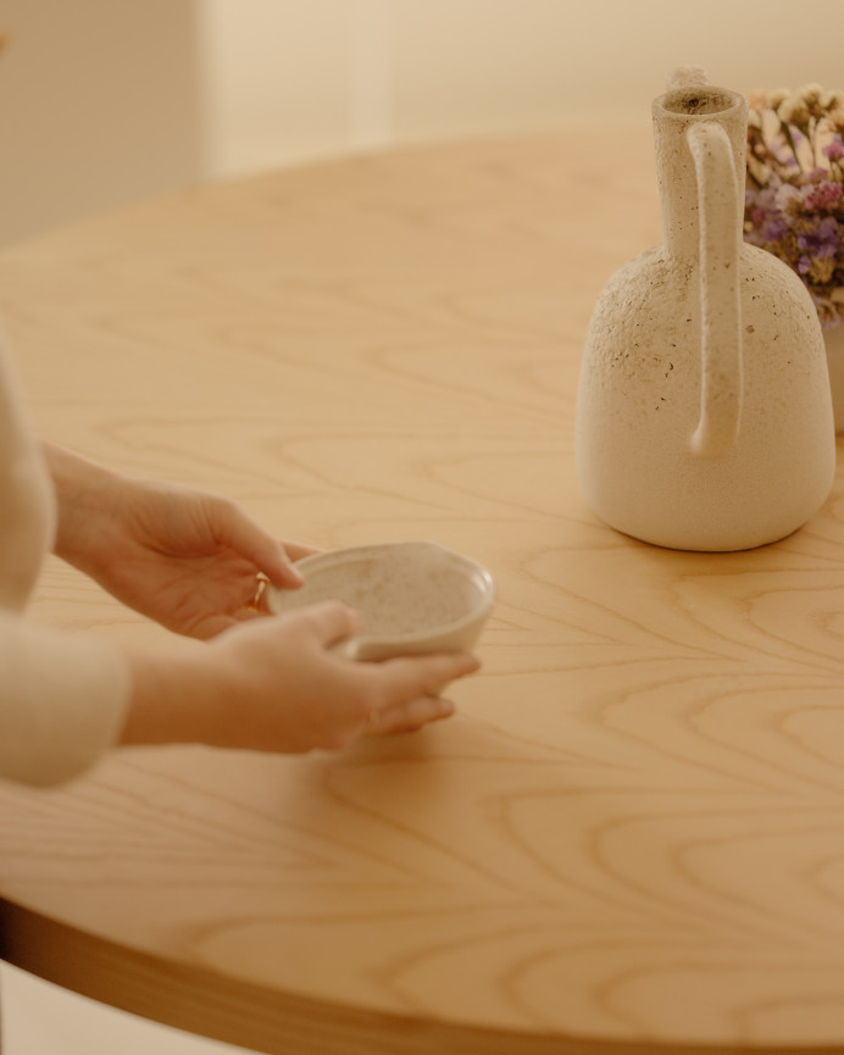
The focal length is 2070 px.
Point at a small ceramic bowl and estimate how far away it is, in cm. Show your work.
Pixel: (398, 598)
Endpoints: (268, 588), (490, 607)
Apparent size = sqrt((490 - 268)^2 + (607 - 588)^2) = 223 px
Real size: about 11.4 cm
Distance = focal length * real size / apparent size = 2070 * 11.4 / 223 = 105.8 cm
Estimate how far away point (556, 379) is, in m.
1.381
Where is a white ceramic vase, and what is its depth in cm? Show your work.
Pixel: (704, 360)
Endpoints: (693, 71), (711, 550)
Apparent size = sqrt((711 - 693)^2 + (550 - 71)^2) = 479 px
Real size: about 26.2 cm
Distance = focal length * real size / apparent size = 2070 * 26.2 / 479 = 113.2 cm
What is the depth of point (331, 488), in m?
1.254
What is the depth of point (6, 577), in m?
0.992
